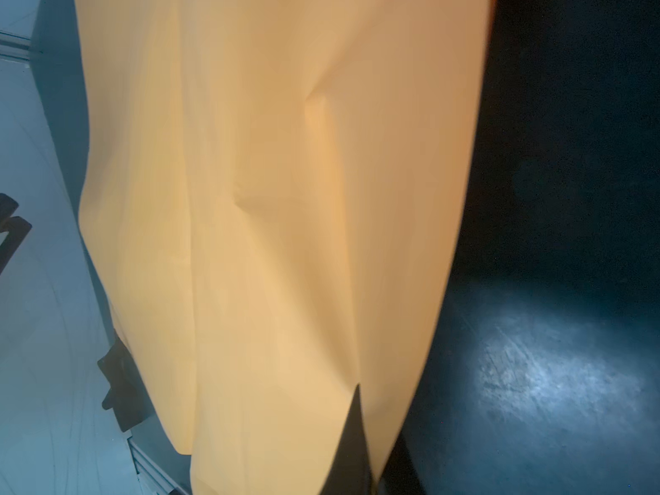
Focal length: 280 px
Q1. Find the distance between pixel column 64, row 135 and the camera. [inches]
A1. That's 21.8 in.

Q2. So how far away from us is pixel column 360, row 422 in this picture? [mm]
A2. That's 75 mm.

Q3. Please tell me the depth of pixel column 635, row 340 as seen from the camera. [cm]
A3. 8.7 cm or so.

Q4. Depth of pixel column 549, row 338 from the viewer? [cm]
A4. Maybe 10.5 cm.

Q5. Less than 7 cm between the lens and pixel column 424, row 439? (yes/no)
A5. no

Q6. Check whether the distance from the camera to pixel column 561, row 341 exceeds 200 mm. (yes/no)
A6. no

